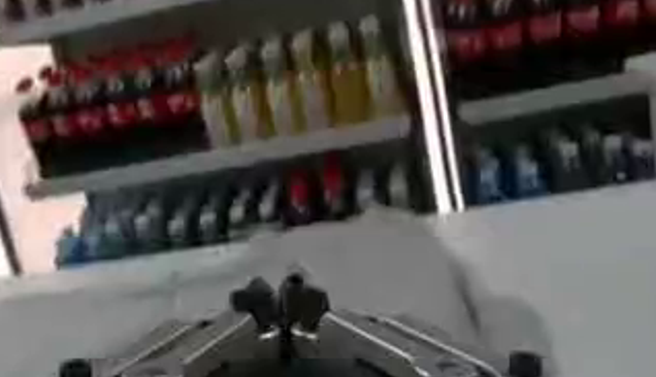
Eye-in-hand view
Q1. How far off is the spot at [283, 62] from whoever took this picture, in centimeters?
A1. 143.0cm

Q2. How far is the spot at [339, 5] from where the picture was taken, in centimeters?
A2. 168.4cm

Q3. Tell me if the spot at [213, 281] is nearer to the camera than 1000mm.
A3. Yes

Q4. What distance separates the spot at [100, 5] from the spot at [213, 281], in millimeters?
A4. 977mm

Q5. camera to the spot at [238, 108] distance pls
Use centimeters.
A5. 143.8cm

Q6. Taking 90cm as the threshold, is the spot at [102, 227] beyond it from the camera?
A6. Yes

